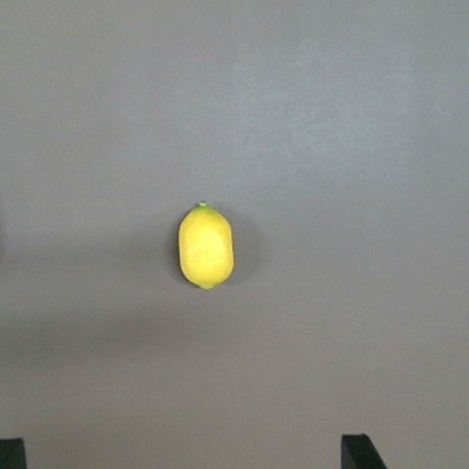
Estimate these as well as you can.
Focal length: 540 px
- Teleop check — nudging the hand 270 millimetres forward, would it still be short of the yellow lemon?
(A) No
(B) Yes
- B
